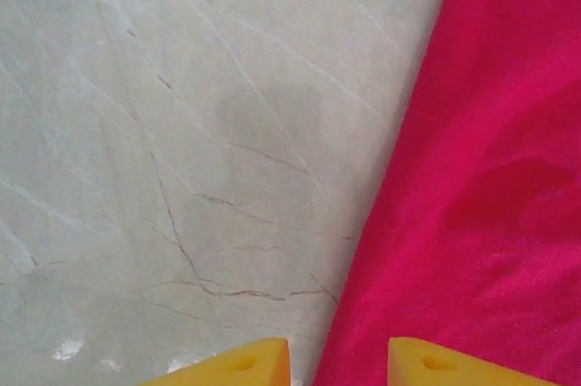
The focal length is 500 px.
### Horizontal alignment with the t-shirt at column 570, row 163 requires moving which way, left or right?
right

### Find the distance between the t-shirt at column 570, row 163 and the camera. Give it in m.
roughly 0.147 m

